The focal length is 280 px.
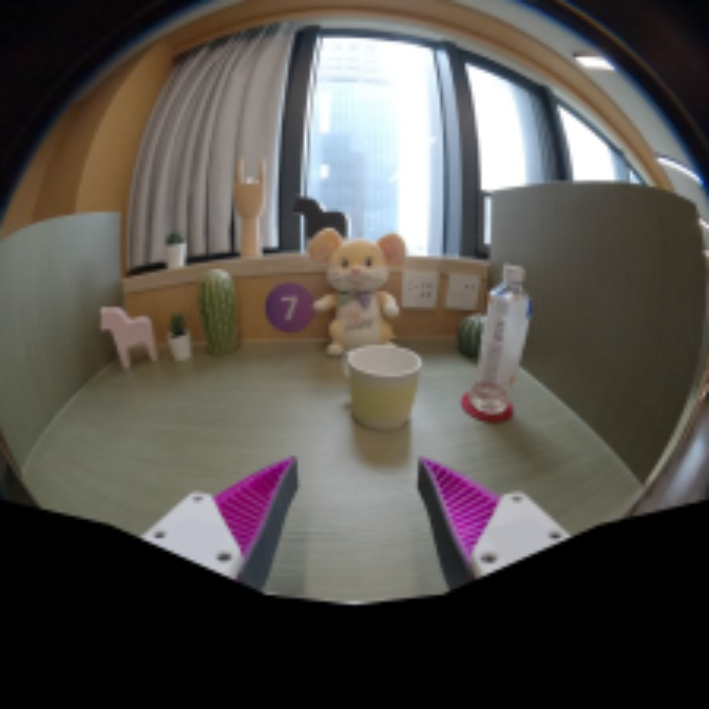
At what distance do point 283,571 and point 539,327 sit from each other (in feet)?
1.839

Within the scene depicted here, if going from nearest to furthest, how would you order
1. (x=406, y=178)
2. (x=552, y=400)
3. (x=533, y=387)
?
(x=552, y=400) → (x=533, y=387) → (x=406, y=178)

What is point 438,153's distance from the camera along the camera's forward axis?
1050mm

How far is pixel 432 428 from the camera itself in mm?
352

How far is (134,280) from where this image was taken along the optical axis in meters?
0.544

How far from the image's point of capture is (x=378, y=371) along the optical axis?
1.302ft

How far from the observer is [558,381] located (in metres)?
0.404

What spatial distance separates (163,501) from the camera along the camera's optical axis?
208mm

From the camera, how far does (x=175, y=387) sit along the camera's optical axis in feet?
1.410

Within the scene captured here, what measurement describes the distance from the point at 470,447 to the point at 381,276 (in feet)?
1.161

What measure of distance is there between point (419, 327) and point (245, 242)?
49.4 centimetres

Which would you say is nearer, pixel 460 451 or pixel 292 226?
pixel 460 451

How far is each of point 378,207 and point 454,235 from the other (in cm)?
37.0

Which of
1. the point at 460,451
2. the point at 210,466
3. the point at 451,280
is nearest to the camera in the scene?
the point at 210,466

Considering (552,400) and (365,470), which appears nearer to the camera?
(365,470)

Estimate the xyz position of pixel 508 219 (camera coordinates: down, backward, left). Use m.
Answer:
(-0.304, -0.506, -0.348)

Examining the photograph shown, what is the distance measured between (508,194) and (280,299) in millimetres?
586

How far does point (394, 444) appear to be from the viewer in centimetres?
32.6

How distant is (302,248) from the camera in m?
1.032

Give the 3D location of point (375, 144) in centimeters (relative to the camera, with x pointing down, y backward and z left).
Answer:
(-96.5, -100.1, -9.1)

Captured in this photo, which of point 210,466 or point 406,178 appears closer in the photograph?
point 210,466

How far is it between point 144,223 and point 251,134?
1.604ft

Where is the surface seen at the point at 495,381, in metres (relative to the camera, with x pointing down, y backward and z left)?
(0.039, -0.355, -0.198)
